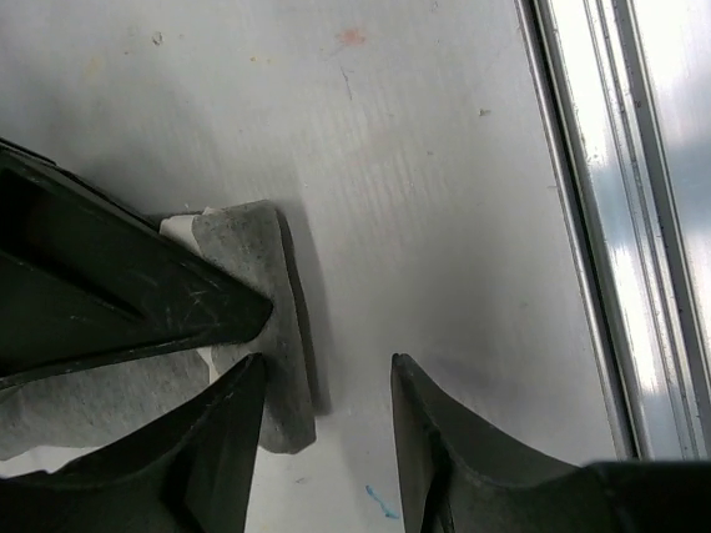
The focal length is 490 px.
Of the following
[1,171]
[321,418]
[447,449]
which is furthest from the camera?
[321,418]

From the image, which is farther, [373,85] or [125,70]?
[125,70]

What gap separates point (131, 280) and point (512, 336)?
0.114 metres

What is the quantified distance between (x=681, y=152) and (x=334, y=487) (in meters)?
0.155

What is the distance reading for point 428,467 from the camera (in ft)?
0.259

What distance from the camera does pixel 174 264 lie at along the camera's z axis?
0.459 ft

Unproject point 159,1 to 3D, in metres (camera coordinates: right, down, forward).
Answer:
(-0.067, -0.091, 0.168)

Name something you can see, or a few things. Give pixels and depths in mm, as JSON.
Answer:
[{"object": "aluminium rail", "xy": [649, 226], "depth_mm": 131}]

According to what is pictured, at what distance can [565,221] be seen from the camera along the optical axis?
0.457 feet

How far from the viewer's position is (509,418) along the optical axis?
0.154 metres

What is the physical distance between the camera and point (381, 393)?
16.7 centimetres

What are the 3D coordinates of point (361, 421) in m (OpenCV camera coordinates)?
(0.002, 0.055, 0.171)

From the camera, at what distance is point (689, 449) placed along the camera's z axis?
0.139 meters

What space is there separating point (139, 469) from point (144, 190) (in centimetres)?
14.1

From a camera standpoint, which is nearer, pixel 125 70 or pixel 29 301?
pixel 29 301

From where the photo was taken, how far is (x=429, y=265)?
0.505 ft

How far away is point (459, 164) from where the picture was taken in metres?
0.146
